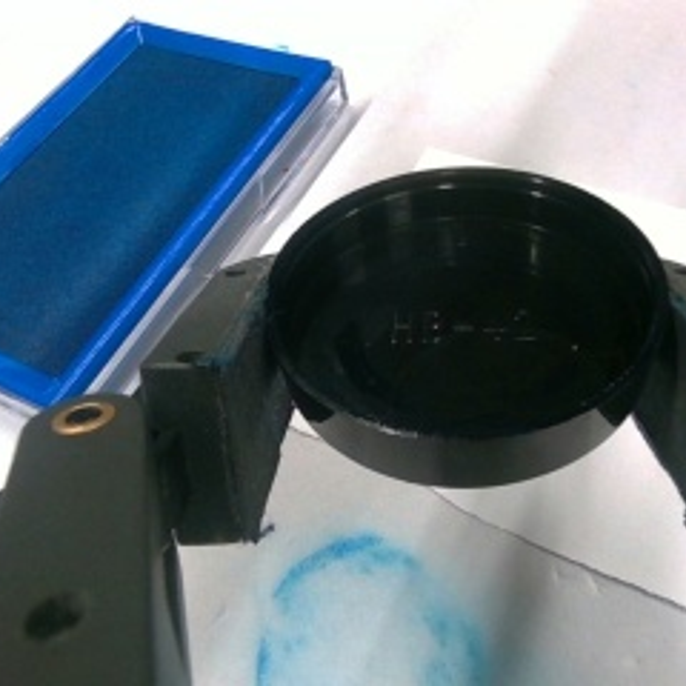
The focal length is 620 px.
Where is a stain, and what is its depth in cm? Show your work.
Pixel: (367, 621)
Edges: (270, 608), (461, 608)
Apparent size = 461 - 270 = 191 px
Physical size ≈ 4.0 cm
Depth = focal length * physical size / apparent size = 620 * 4.0 / 191 = 13.0 cm
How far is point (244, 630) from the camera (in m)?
0.13
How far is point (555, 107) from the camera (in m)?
0.20
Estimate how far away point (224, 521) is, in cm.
7.9
